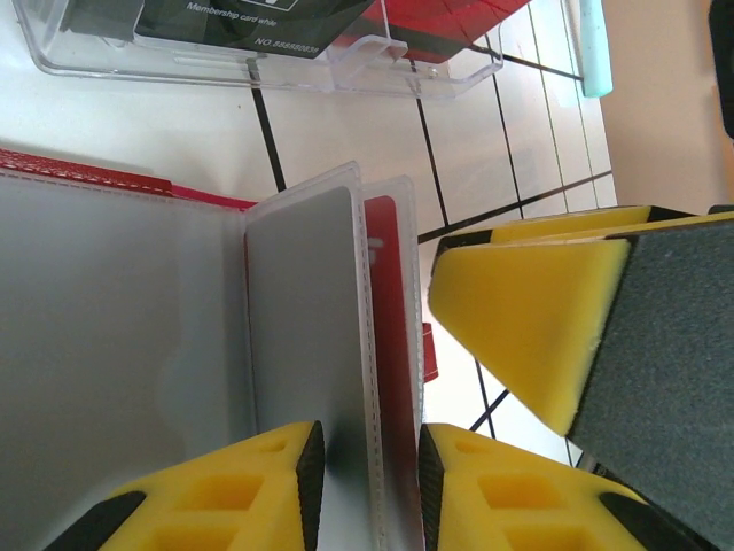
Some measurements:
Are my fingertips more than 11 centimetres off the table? no
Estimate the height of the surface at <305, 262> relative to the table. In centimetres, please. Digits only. 4
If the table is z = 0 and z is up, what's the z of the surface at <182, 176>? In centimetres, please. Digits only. 0
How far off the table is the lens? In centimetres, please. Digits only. 12
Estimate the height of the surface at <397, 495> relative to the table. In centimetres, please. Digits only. 6
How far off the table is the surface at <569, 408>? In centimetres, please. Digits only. 9
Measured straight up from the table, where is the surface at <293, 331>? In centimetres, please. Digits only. 3
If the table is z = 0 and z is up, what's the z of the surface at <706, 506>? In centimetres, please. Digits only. 11
